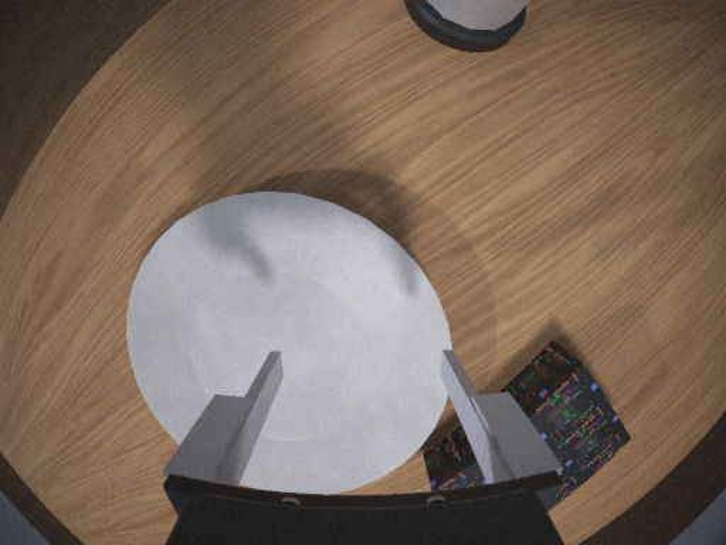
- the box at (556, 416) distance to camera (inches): 7.9
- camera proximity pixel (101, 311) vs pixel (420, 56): pixel (420, 56)
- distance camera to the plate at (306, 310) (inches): 8.9
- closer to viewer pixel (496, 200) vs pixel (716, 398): pixel (496, 200)
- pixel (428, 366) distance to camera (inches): 8.7
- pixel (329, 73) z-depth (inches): 7.8
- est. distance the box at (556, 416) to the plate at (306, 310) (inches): 7.8
